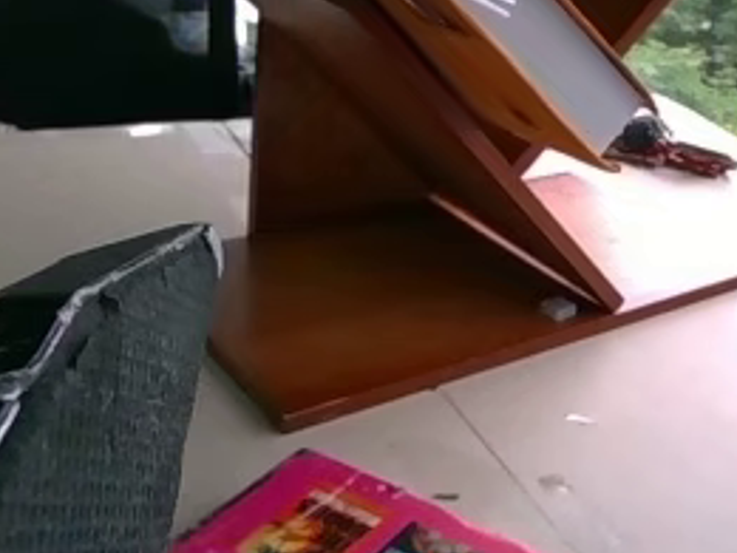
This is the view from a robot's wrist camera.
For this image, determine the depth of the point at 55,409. 7.3cm
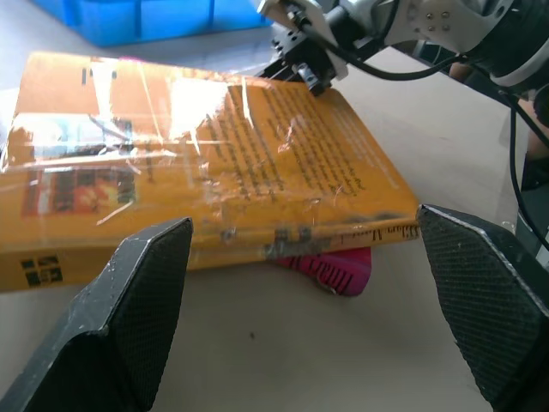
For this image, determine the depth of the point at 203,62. 40.3cm
